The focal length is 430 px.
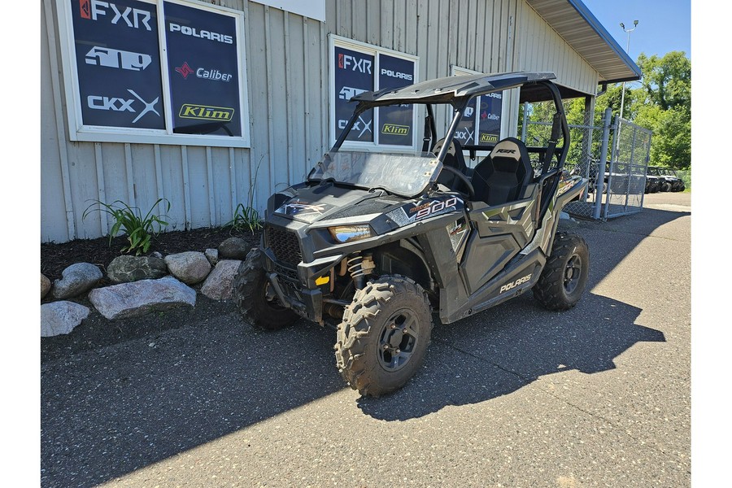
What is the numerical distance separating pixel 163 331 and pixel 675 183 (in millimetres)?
26887

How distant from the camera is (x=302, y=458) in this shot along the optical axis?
90.5 inches

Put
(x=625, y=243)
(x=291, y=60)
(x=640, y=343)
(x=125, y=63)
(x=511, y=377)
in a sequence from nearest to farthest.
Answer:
(x=511, y=377), (x=640, y=343), (x=125, y=63), (x=291, y=60), (x=625, y=243)

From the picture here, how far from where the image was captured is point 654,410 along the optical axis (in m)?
2.75

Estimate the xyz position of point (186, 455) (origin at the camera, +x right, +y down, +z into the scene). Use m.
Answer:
(-0.96, 1.13, 2.32)

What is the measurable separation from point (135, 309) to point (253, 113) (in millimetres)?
2904

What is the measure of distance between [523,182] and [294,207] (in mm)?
2120

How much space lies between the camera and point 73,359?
3.31 metres

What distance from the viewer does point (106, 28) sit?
438 cm

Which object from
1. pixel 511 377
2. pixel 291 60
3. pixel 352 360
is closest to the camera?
pixel 352 360

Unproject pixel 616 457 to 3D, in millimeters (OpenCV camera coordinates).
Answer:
(1335, 1140, 2316)

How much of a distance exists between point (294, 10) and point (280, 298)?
427 cm

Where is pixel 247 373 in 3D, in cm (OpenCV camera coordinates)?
(-86, 94, 315)

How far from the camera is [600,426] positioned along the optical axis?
257 centimetres

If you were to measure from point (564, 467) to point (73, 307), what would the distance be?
376 centimetres

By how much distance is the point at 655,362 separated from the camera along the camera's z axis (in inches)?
134

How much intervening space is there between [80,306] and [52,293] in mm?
276

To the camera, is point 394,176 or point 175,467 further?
point 394,176

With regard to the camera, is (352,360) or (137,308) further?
(137,308)

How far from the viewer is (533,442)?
7.98 ft

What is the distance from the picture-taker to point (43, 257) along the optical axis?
401 cm

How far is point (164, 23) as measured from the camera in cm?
472
